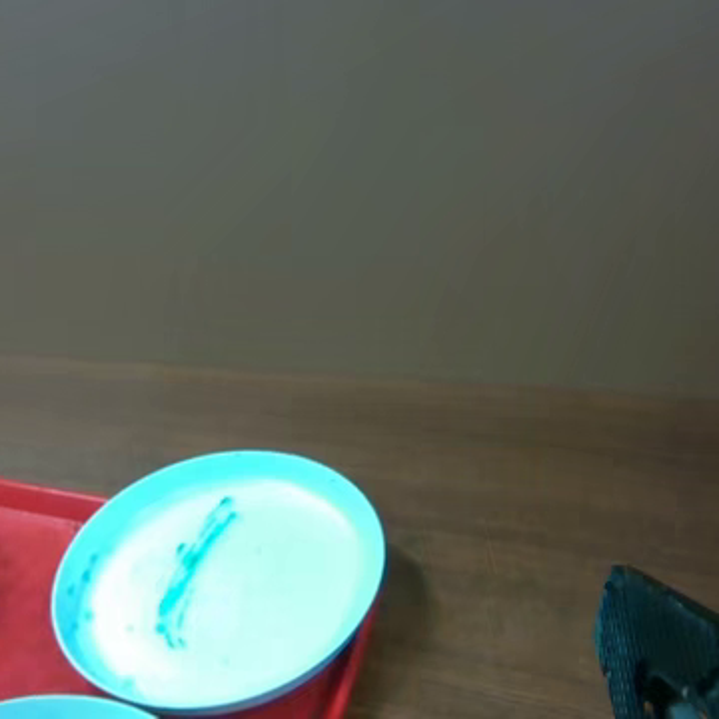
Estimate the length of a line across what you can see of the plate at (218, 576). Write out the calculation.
Actual size: about 17.9 cm
Edge pixels: (56, 582), (378, 582)
Apparent size = 378 - 56 = 322 px
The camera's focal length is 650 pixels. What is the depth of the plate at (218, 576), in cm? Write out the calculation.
Depth = focal length * actual size / apparent size = 650 * 17.9 / 322 = 36.1 cm
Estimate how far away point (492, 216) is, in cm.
56.1
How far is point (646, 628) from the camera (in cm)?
8.3
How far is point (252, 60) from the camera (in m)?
0.572
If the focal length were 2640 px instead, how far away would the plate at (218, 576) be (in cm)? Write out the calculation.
Depth = focal length * actual size / apparent size = 2640 * 17.9 / 322 = 146.8 cm
